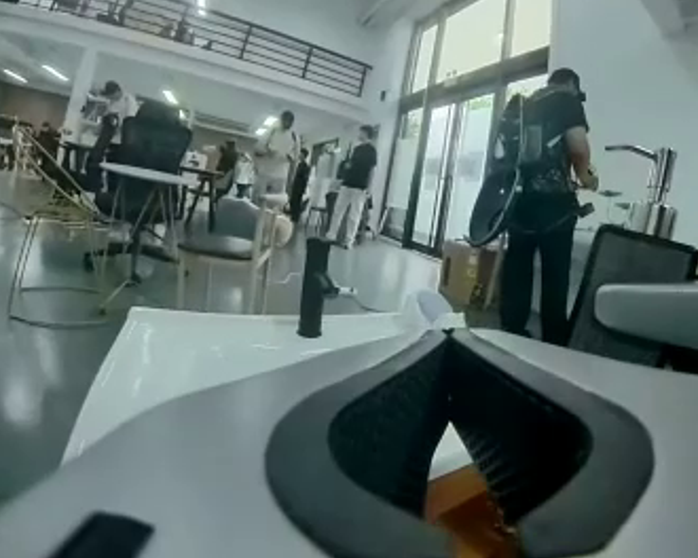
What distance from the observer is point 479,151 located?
3.517 meters

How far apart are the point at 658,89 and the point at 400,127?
4.363m

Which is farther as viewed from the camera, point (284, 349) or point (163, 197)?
point (163, 197)

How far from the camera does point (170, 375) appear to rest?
1.391ft

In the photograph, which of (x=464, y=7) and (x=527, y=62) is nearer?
(x=527, y=62)

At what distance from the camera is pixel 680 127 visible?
1.256 metres

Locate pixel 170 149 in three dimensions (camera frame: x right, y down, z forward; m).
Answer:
(-1.303, -0.826, 2.116)

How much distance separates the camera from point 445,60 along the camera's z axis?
4094 mm

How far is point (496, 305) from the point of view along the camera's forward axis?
2.396m

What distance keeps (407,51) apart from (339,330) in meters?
5.845

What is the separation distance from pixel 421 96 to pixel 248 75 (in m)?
3.041

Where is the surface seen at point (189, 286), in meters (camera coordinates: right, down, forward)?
(-0.989, 0.077, 2.047)

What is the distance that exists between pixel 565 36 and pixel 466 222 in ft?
8.075

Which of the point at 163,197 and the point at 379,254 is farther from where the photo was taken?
the point at 379,254

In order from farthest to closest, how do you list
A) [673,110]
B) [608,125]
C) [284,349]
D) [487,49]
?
1. [487,49]
2. [608,125]
3. [673,110]
4. [284,349]

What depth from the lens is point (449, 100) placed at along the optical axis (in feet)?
12.890

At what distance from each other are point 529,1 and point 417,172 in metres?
2.988

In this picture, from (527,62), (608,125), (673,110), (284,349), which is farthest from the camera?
(527,62)

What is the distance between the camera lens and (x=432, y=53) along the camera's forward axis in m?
4.311

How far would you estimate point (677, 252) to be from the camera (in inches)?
4.58

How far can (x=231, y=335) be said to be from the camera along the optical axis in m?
0.561

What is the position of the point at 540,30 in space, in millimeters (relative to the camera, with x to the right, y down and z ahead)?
(2087, -2790, 2450)

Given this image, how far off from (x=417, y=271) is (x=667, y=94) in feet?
9.461
